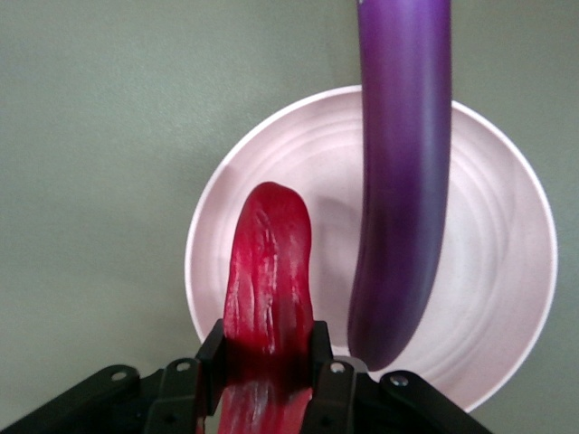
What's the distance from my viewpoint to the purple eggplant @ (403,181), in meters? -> 0.150 meters.
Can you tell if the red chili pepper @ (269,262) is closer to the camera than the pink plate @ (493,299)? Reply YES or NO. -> YES.
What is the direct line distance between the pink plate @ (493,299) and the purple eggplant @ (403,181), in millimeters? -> 109 millimeters.
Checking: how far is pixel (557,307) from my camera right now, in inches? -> 8.6 inches.
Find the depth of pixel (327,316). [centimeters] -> 21.6 centimeters.
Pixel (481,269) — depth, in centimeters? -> 20.3 centimeters.
